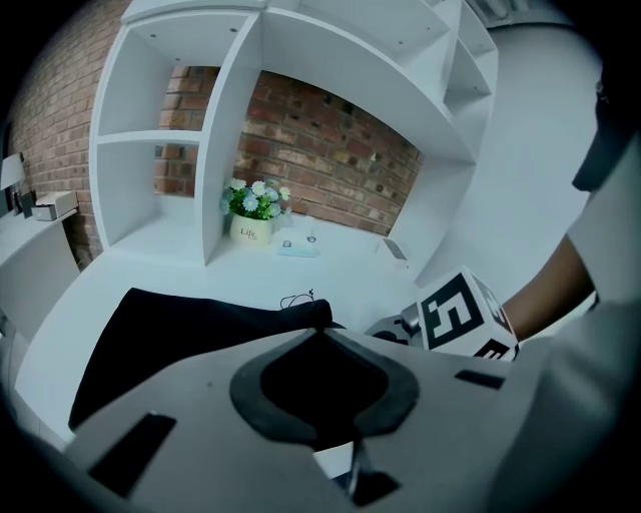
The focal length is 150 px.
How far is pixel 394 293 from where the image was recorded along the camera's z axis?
455 mm

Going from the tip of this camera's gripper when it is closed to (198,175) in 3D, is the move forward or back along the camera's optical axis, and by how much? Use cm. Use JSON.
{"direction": "forward", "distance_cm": 8.4}

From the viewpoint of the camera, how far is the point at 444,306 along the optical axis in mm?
101

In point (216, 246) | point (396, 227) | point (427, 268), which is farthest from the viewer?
point (396, 227)

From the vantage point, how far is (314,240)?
455mm

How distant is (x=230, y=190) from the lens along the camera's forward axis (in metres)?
0.339

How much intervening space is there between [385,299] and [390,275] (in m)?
0.159

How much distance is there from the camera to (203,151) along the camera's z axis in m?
0.176

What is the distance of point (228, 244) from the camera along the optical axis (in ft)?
1.230

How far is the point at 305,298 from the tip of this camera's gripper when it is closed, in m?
0.222

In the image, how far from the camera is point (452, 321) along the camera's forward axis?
0.287 feet

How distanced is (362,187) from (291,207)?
312mm

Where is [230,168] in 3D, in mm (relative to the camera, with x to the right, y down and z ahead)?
(-244, -240, 347)

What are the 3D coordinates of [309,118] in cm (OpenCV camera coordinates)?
(-3.3, -47.0, 41.1)

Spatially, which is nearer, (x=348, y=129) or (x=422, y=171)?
(x=348, y=129)

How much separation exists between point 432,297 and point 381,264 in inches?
19.50

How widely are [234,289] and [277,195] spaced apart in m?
0.242

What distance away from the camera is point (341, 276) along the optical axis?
1.442 ft

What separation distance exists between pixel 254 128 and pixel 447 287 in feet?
2.019

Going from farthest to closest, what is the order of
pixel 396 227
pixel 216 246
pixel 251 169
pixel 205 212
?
pixel 396 227 > pixel 251 169 > pixel 216 246 > pixel 205 212

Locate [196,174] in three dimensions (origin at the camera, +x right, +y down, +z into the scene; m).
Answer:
(-0.204, -0.135, 0.191)

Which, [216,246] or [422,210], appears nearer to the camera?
[216,246]

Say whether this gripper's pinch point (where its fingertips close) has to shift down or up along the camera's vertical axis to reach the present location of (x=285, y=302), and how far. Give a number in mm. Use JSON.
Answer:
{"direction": "down", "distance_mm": 42}

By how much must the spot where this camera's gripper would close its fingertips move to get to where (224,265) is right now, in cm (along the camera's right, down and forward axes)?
(-22.7, -3.3, 20.5)

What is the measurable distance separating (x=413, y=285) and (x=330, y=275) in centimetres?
36.9

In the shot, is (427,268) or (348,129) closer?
(348,129)

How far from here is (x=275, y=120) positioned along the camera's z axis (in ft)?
1.275
